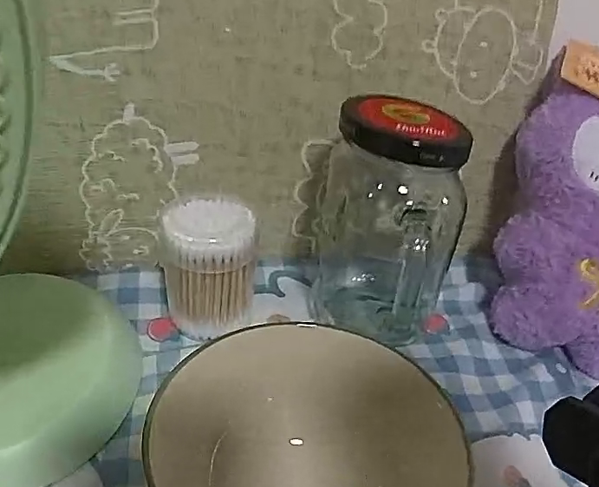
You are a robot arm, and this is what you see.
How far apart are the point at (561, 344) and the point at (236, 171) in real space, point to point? approx. 24.8 centimeters
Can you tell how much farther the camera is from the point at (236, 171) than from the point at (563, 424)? approx. 22.8 centimeters
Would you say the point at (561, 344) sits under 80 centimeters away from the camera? yep
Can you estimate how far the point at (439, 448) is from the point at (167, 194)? approx. 23.4 centimeters
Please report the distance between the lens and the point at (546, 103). approx. 33.4 centimeters
